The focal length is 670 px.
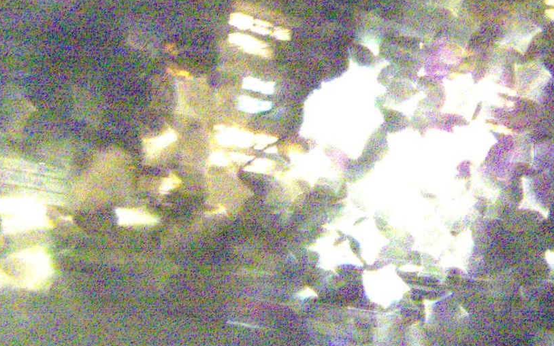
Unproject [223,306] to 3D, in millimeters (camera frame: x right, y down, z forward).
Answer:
(-1020, 2492, 13070)

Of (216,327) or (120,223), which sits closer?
(216,327)

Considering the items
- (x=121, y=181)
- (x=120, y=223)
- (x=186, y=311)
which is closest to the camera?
(x=186, y=311)

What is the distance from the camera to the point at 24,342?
8.05 metres

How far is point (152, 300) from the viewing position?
1241 cm

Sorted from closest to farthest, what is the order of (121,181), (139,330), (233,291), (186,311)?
1. (139,330)
2. (186,311)
3. (233,291)
4. (121,181)

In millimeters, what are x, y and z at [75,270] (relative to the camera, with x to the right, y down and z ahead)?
(-4846, 2324, 17016)

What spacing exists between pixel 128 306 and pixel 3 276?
12.2 ft

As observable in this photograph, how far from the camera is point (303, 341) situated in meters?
5.49

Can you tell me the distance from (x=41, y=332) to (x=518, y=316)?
7533 mm

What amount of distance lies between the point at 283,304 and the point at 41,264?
13.2 meters

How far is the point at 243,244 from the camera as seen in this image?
26712mm

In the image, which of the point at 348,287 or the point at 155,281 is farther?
the point at 155,281

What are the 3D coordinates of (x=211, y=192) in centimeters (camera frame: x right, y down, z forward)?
(-310, 96, 3339)

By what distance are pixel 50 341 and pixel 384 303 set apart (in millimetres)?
4572

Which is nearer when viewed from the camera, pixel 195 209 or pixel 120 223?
pixel 120 223

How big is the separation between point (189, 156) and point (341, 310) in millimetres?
23199

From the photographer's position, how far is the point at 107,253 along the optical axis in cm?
2436

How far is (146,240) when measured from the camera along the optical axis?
25543 millimetres

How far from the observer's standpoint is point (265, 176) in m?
34.3

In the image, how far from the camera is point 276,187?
92.7 feet

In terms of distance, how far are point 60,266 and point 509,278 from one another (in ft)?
35.9

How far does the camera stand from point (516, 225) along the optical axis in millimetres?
12190
